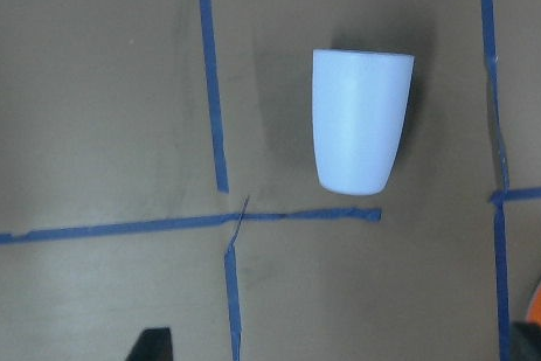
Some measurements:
**Question:** The cup seen at (360, 122) — how long is it, in inches? Use a full sentence.
**Answer:** The actual length of the cup seen at (360, 122) is close to 4.2 inches.

**Question:** is the cup seen at (360, 122) over 4 inches wide
**Answer:** No

